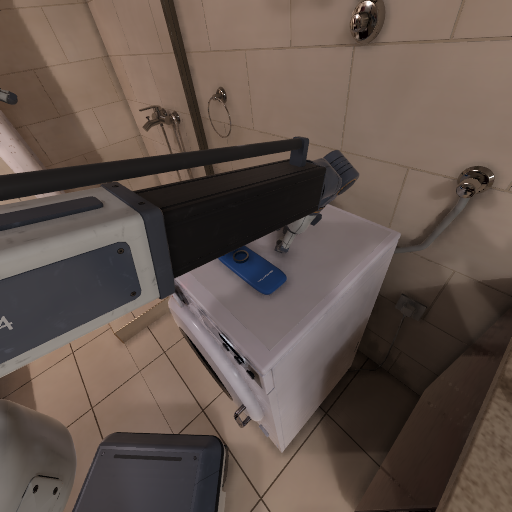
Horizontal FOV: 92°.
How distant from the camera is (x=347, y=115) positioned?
68.7 cm

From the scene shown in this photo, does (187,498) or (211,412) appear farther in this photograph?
(211,412)

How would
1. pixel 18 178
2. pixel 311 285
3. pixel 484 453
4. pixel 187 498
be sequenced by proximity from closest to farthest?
pixel 18 178 < pixel 484 453 < pixel 311 285 < pixel 187 498

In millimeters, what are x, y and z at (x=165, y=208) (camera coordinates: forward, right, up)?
(214, -78, 41)

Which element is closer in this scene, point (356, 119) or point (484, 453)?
point (484, 453)

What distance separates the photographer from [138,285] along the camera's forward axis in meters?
0.203

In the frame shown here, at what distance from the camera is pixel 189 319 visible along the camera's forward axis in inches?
27.21

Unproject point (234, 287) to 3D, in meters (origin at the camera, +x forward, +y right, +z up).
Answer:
(0.570, -0.050, -0.073)

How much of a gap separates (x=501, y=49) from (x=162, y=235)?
2.135ft

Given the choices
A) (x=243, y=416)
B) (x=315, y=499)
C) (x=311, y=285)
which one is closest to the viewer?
(x=311, y=285)

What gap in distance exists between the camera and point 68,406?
124.0cm

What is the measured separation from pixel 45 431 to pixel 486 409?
1.879 ft

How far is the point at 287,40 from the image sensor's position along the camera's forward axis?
0.701m

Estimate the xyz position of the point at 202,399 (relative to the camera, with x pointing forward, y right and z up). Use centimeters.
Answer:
(119.6, -25.9, -69.4)

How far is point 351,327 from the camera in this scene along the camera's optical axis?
774 millimetres

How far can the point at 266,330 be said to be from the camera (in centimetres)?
48.3

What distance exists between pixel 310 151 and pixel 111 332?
152.3 centimetres

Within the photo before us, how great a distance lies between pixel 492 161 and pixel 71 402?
1.862 m

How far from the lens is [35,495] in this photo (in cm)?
18.3

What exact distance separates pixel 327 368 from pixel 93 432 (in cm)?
113.3

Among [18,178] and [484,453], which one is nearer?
[18,178]

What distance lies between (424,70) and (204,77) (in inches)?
33.91

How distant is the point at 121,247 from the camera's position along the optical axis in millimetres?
179
